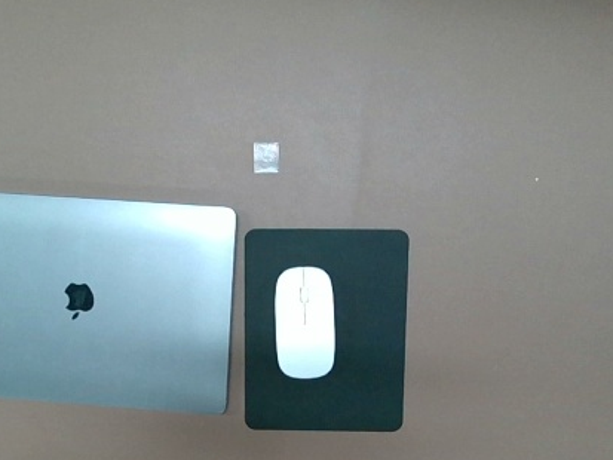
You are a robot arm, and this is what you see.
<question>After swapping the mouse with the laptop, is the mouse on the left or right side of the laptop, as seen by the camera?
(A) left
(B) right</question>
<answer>A</answer>
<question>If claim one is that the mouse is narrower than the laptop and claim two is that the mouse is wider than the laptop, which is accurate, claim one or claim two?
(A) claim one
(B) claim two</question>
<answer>A</answer>
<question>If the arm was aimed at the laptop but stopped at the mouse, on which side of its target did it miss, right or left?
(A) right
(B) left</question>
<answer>A</answer>
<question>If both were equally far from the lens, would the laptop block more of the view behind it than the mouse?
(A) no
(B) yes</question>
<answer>B</answer>
